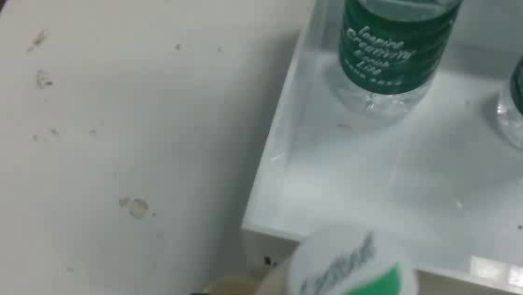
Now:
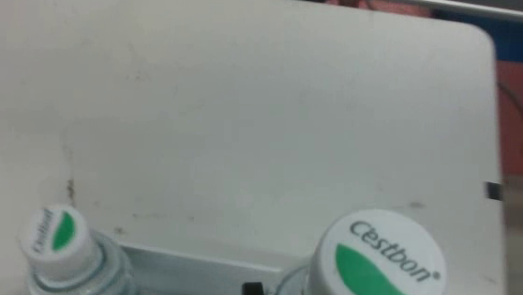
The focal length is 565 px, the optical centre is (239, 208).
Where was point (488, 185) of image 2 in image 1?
out of view
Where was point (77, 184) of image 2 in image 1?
out of view
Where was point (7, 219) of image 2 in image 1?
out of view
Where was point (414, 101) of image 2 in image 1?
out of view
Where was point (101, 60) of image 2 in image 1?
out of view
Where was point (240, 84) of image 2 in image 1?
out of view
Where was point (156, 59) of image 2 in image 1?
out of view
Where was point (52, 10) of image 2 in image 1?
out of view
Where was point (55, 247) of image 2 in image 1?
out of view
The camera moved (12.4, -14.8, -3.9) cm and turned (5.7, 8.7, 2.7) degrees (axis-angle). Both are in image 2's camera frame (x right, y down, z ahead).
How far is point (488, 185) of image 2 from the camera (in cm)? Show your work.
Same point in image 1: out of view, so can't triangulate
Estimated depth: about 51.8 cm
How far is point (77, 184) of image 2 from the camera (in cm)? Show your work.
Same point in image 1: out of view, so can't triangulate
Estimated depth: about 50.4 cm
